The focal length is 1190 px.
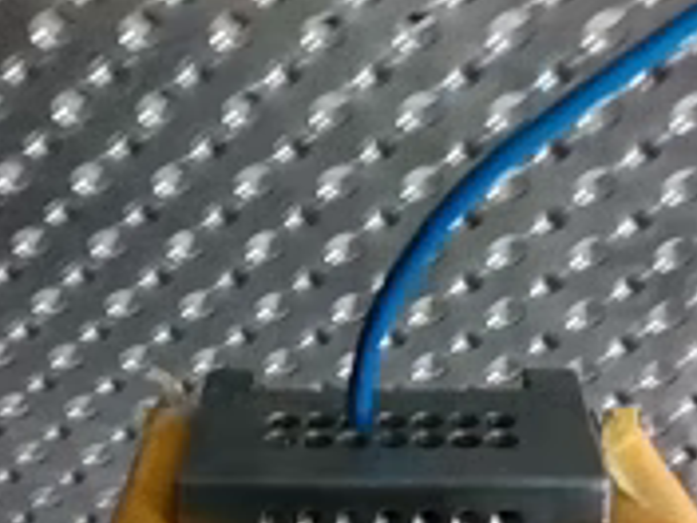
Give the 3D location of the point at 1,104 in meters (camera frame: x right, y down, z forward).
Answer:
(-0.081, -0.037, 0.283)

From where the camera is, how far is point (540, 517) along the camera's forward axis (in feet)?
0.363

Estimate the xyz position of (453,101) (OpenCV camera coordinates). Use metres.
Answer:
(0.023, -0.036, 0.266)

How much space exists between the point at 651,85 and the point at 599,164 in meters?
0.023

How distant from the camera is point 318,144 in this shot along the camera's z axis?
27.7cm

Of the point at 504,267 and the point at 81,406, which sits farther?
the point at 81,406

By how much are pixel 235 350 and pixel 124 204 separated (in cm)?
5.3

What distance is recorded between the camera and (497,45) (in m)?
0.256

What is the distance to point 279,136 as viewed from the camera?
0.277m

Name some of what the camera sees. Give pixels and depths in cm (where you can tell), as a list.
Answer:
- grey perforated block (398, 469): 11.1 cm
- blue cable (631, 65)

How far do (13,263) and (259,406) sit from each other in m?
0.205

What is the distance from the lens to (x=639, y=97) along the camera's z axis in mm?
260

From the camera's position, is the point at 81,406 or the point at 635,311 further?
the point at 81,406

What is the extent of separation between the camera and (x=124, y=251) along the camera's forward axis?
1.001ft

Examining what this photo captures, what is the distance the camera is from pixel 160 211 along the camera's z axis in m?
0.295

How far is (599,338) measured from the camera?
30.5 centimetres

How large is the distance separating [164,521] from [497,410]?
0.114 ft

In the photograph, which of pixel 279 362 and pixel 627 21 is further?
pixel 279 362
